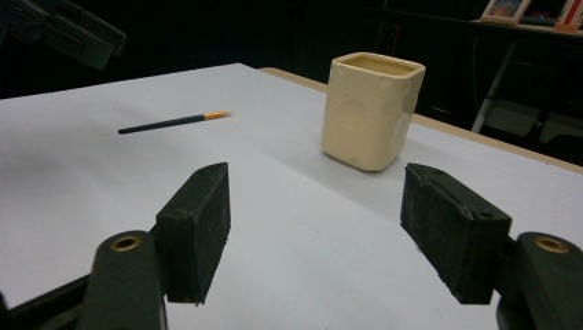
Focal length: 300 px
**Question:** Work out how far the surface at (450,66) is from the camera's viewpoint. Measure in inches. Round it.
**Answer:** About 69 in

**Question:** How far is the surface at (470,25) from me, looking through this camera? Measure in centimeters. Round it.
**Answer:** About 94 cm

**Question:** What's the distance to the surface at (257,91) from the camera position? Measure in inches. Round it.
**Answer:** About 21 in

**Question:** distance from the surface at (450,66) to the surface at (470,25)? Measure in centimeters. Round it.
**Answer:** About 90 cm

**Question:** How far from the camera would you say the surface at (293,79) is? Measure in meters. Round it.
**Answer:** About 0.69 m

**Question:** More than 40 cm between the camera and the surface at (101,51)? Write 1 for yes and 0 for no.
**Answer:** 0

